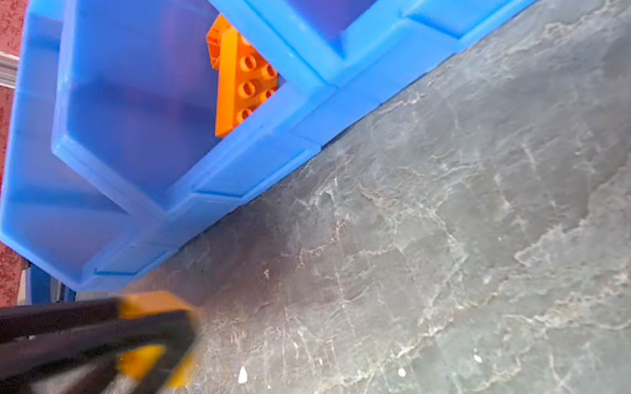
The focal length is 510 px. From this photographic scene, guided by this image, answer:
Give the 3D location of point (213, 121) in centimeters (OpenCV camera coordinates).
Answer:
(-6.6, -4.8, 33.9)

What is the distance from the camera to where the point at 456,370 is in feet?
0.65

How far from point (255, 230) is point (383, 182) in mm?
111

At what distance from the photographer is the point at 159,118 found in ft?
1.03

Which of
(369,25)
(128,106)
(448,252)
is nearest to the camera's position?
(369,25)

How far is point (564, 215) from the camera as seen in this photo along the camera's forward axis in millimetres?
173

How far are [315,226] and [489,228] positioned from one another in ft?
0.35

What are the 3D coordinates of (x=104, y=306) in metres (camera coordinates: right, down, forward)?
(-0.092, 0.045, 0.231)

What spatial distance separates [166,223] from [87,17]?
0.13 m

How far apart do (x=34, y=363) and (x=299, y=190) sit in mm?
156

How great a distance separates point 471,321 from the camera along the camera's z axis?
196 millimetres

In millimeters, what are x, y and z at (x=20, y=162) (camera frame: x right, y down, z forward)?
(-228, -26, 405)

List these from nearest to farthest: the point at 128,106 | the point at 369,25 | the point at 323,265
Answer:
the point at 369,25
the point at 323,265
the point at 128,106

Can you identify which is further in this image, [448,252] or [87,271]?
[87,271]

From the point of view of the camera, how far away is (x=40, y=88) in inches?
17.14

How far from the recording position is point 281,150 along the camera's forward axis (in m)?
0.25

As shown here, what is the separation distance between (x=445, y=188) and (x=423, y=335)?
0.190 feet

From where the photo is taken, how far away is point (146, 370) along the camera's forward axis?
0.21 meters

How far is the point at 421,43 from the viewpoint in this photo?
18.2cm

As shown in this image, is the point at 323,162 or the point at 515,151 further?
the point at 323,162

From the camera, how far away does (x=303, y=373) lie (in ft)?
0.88

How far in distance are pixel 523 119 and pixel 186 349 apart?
0.528 feet

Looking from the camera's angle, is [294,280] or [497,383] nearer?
[497,383]
